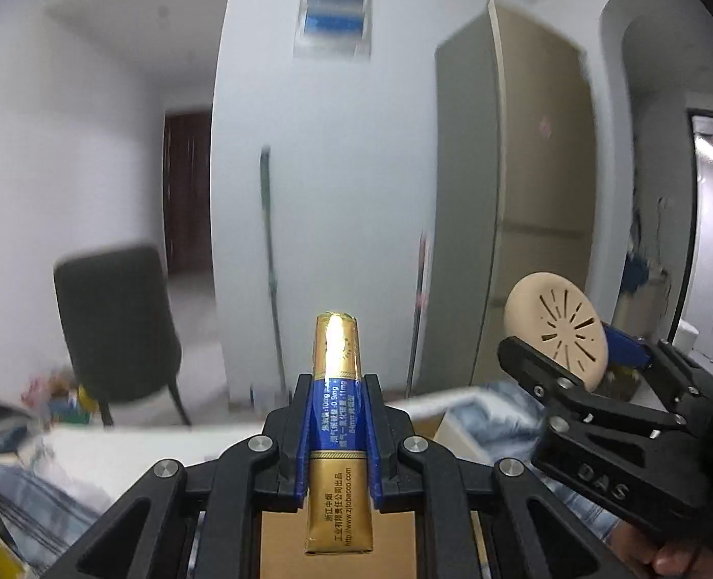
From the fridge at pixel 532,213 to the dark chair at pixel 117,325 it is 133.1 cm.
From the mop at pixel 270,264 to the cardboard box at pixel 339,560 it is 115.1 cm.
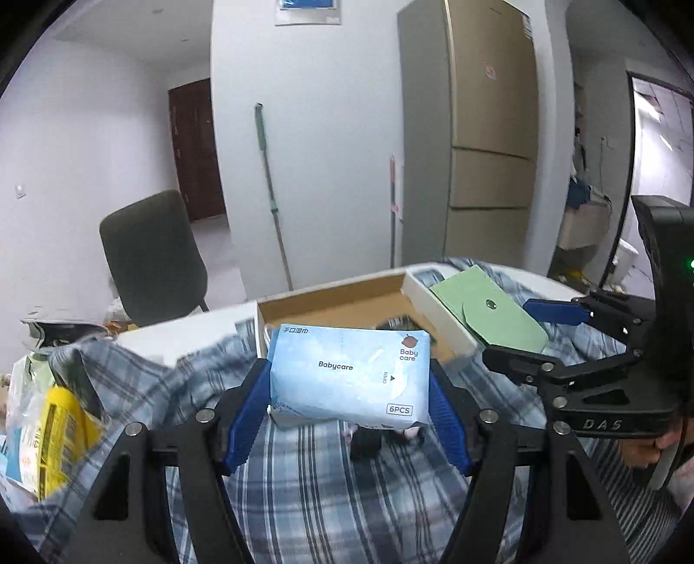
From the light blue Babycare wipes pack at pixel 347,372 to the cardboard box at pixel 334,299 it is 29.8 cm.
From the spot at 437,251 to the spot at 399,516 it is 114.6 cm.
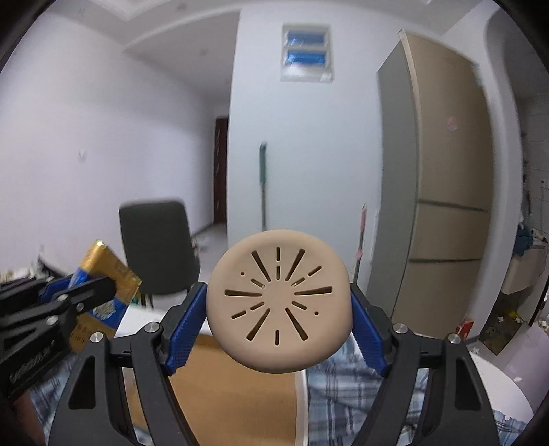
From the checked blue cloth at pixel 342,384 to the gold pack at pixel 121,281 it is 28.7 cm.
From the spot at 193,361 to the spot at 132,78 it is 252.2 cm.
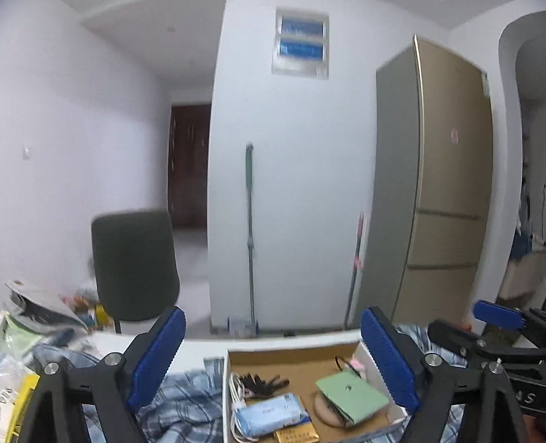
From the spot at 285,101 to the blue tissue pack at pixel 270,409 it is 136.1 cm.
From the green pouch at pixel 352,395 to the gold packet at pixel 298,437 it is 9.5 cm.
